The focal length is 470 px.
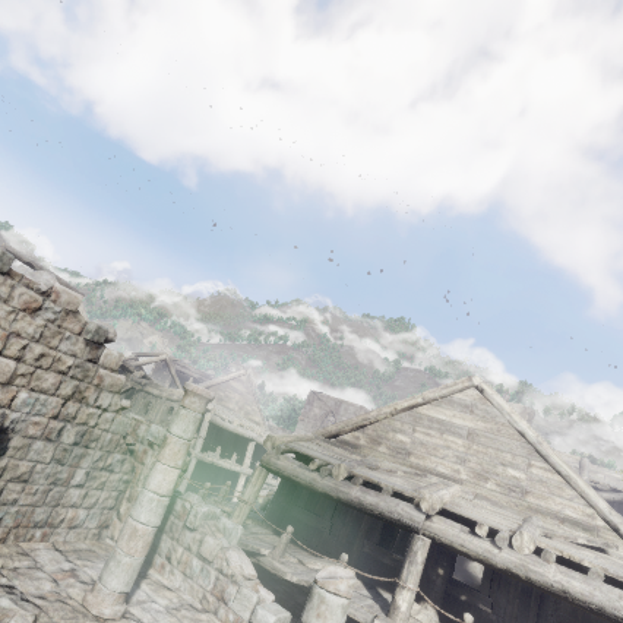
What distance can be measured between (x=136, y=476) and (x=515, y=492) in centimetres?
942

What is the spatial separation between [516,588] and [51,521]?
10519mm

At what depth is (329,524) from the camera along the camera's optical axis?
13.3 metres

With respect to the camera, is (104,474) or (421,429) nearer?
(104,474)

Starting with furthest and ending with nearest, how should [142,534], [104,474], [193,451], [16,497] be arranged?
1. [193,451]
2. [104,474]
3. [16,497]
4. [142,534]

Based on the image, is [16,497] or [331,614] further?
[16,497]

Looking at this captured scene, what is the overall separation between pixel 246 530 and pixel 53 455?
6.12 m

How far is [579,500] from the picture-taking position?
11727mm

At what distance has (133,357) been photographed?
133 feet

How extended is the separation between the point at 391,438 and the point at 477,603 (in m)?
4.49

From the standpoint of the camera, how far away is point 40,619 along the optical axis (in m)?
6.24

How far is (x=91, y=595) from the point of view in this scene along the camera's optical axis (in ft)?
23.6

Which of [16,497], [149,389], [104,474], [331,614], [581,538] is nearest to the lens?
[331,614]

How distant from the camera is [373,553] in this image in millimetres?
12502

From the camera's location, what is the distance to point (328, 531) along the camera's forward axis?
13.2 meters

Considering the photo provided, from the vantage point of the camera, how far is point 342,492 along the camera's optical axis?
37.8 feet

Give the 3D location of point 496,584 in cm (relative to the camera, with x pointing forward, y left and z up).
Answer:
(1150, -430, -651)

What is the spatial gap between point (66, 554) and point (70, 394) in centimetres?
321

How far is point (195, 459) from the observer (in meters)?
25.4

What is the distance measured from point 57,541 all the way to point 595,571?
34.7ft

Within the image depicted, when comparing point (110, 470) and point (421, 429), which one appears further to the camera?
point (421, 429)

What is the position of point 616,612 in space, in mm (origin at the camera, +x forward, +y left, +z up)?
(8841, -5336, -5368)

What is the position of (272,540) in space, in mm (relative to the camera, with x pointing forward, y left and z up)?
(12882, 1142, -6441)
